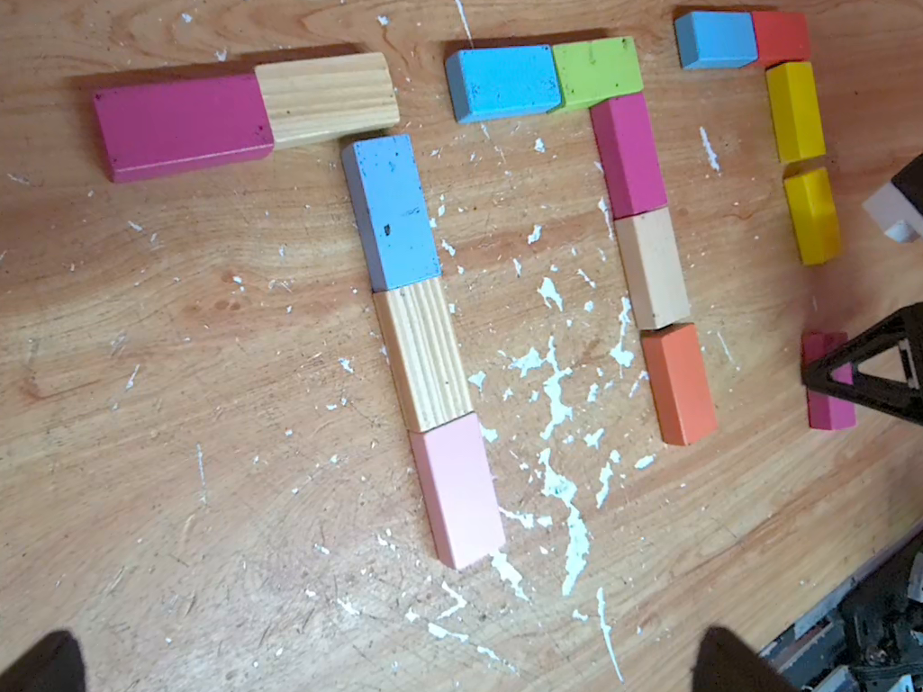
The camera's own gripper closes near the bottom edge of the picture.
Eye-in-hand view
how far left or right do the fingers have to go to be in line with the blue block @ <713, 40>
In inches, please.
About 7.8 inches right.

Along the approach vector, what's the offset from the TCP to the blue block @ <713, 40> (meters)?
0.338 meters ahead.

